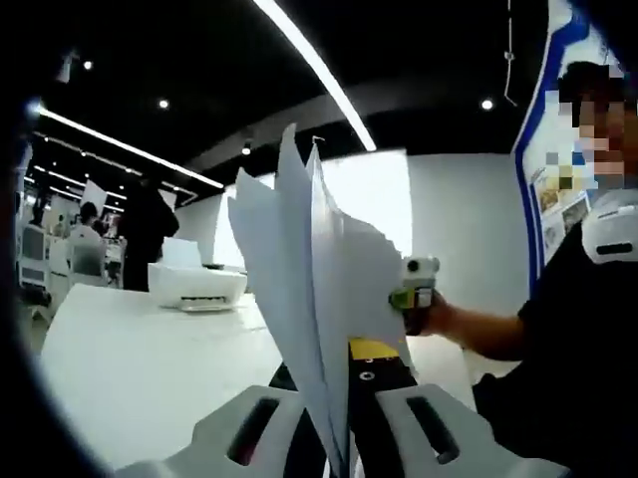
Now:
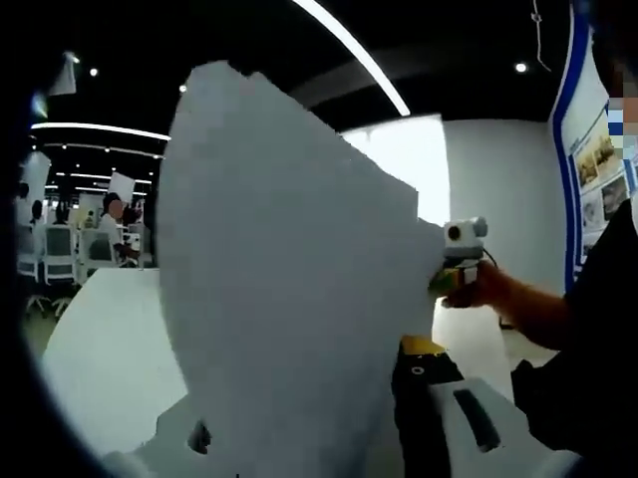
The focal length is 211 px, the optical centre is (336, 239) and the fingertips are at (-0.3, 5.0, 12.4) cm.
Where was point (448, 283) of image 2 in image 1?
[404, 300]
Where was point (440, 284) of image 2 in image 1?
[397, 298]
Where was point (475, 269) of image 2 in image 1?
[428, 296]
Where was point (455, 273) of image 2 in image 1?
[411, 294]
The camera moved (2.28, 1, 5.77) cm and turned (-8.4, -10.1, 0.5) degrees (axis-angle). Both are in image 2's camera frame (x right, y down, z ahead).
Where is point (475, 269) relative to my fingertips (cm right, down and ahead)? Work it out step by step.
Match in image 1: (428, 296)
Lens distortion: too large to triangulate
Depth by eye ≈ 27.0 cm
Right of the camera ≈ 21.3 cm
Down from the camera ≈ 4.6 cm
From the fingertips = (right, down, depth) - fingertips = (21.3, 4.6, 27.0) - (-0.3, 5.0, 12.4) = (21.6, -0.4, 14.6) cm
Between the fingers? no
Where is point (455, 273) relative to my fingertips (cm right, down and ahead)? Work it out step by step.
Match in image 1: (411, 294)
Lens distortion: too large to triangulate
Depth by eye ≈ 23.2 cm
Right of the camera ≈ 14.9 cm
Down from the camera ≈ 4.3 cm
From the fingertips = (right, down, depth) - fingertips = (14.9, 4.3, 23.2) - (-0.3, 5.0, 12.4) = (15.2, -0.7, 10.8) cm
Between the fingers? no
